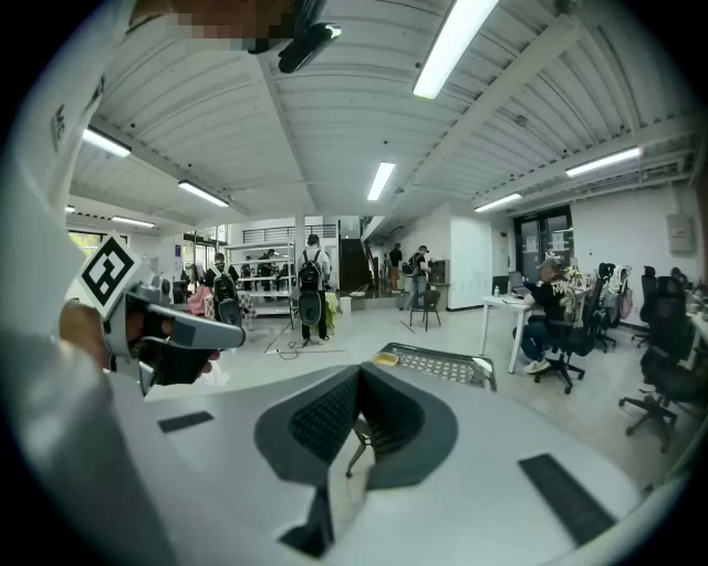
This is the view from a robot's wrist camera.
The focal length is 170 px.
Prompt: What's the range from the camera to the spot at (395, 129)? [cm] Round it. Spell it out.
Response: One hundred sixty-five centimetres.

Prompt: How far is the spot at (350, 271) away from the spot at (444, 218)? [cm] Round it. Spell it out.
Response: Four hundred sixteen centimetres.

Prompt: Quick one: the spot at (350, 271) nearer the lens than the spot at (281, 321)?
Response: Nope.

